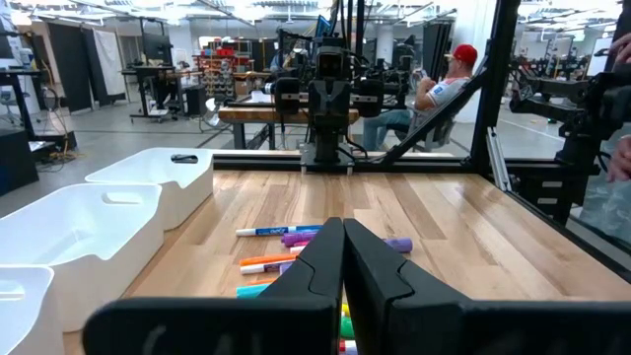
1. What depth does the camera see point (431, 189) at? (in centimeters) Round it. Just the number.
66
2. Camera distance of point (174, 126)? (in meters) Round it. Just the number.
4.79
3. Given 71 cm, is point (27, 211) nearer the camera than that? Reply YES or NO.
YES
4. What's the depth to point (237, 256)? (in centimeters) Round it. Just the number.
43
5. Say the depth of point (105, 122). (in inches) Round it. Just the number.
193
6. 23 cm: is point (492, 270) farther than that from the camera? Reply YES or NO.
YES
